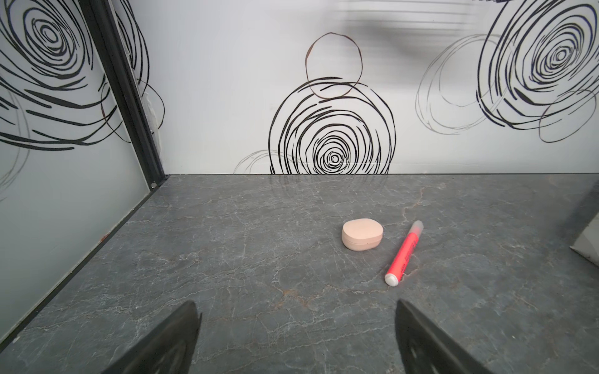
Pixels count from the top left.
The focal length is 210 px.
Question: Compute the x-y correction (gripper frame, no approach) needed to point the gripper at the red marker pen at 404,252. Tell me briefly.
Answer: You'd move 5.6in to the right and 4.3in down.

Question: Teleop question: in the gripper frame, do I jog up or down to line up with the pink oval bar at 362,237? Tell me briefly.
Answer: Move the gripper down.

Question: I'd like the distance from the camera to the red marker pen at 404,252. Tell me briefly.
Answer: 11.0in, roughly.

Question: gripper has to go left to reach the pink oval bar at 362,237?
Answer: No

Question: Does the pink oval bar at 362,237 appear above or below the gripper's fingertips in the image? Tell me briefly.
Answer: In the image, the pink oval bar at 362,237 is above the gripper's fingertips.

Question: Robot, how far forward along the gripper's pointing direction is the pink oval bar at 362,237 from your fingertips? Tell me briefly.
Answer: The pink oval bar at 362,237: 6.5in.

